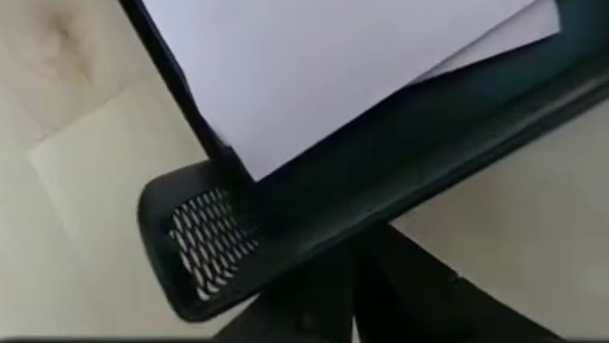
How far does the surface at (318, 85) lie from the point of view of this shot?
about 4.5 inches
camera to the surface at (112, 292) distance pls
about 5.2 inches
Depth of the surface at (286, 287) from the viewer?
about 2.8 inches
Camera distance of the surface at (576, 207)?
about 4.3 inches
Given the surface at (32, 290) and the surface at (335, 18), return the one closer to the camera.
the surface at (335, 18)
At what distance from the camera does the surface at (244, 201) appear?
about 4.8 inches
